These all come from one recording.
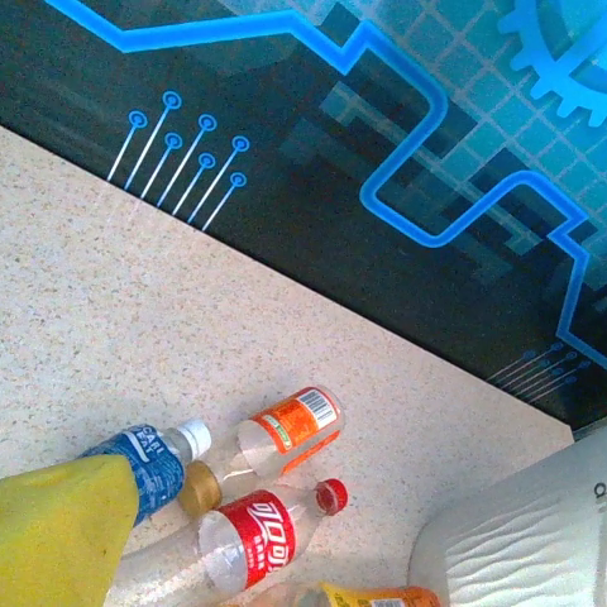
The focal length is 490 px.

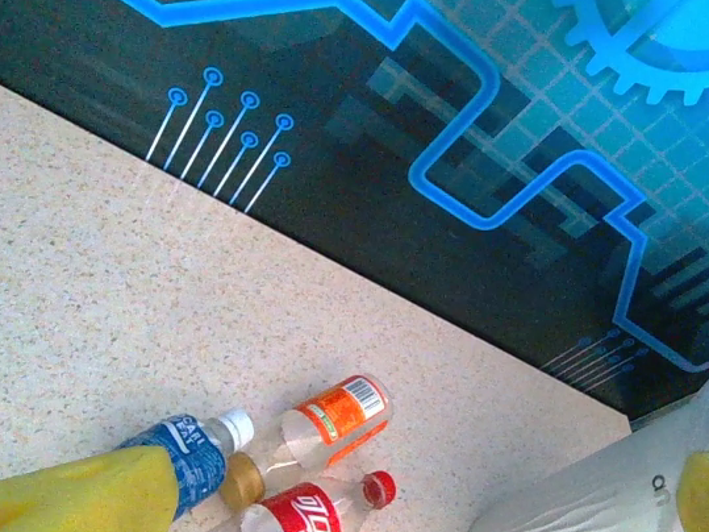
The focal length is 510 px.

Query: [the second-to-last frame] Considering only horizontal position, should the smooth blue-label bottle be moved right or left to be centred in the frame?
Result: right
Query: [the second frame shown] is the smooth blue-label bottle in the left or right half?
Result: left
